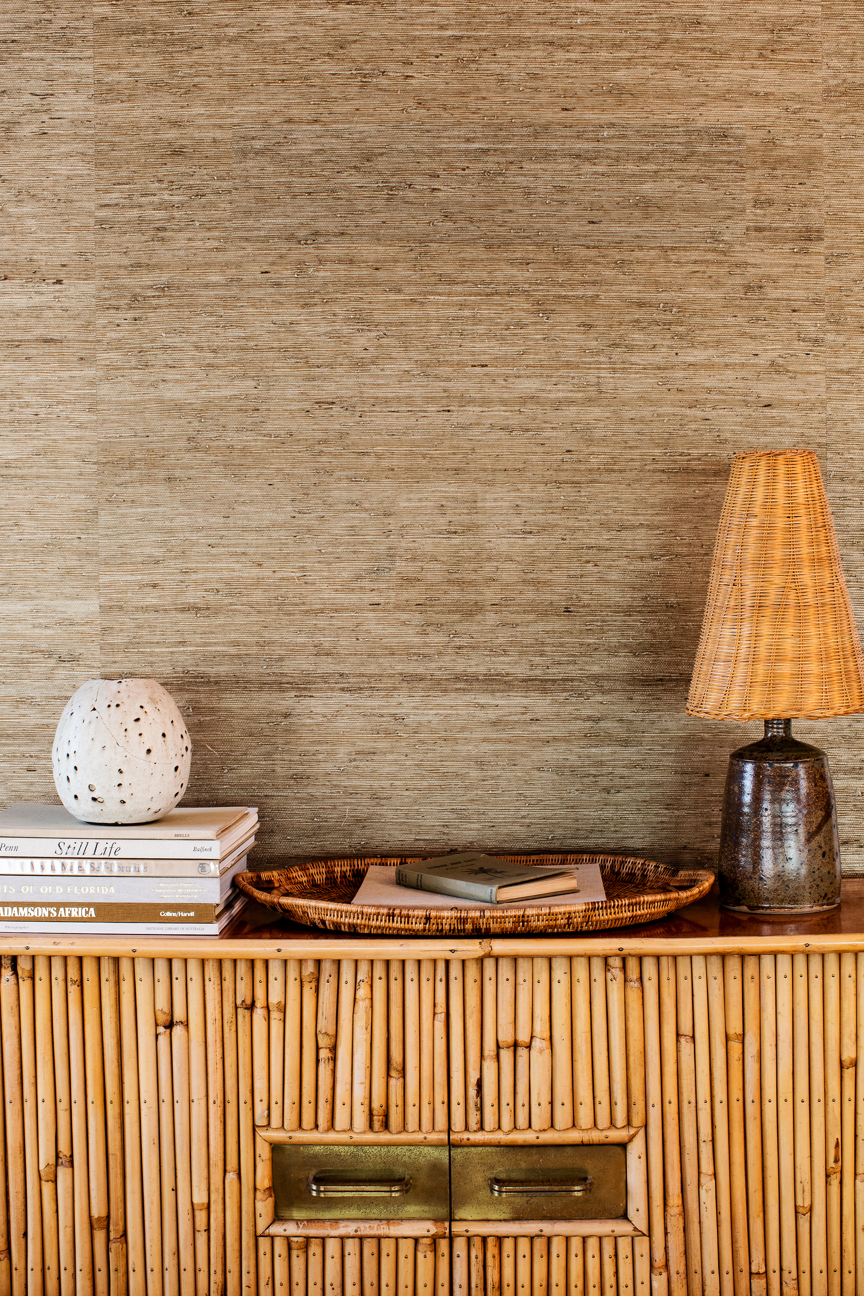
range the glazed brown lamp base at 779,828 to the white book cover at 414,897 = 1.5 feet
the white book cover at 414,897 z-depth = 5.1 feet
the white ceramic sphere vase range from camera = 5.0 feet
depth reading for the glazed brown lamp base at 779,828 = 5.2 feet
the green hardcover book at 486,878 / the white ceramic sphere vase at 121,752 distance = 1.5 feet
